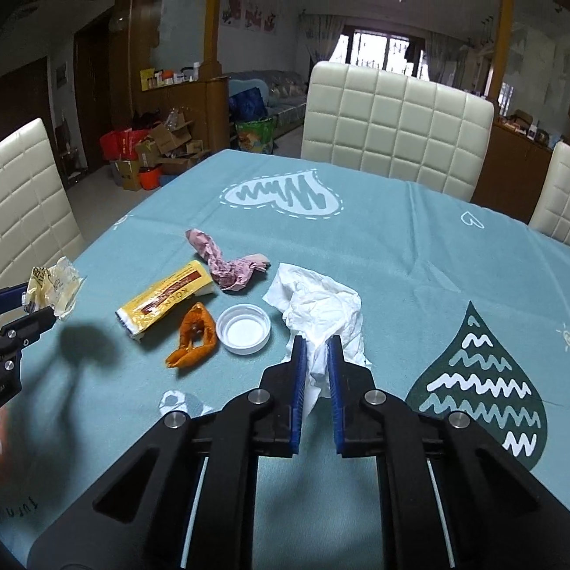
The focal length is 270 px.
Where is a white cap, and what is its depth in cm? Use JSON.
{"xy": [243, 329], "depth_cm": 19.2}
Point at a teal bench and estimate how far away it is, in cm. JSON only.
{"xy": [406, 246], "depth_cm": 29.9}
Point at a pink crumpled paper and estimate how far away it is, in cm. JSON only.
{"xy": [226, 268], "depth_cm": 21.6}
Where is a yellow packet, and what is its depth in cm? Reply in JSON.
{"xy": [165, 303], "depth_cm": 18.3}
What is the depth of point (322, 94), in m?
0.464
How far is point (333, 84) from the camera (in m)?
0.448
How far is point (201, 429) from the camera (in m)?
0.065
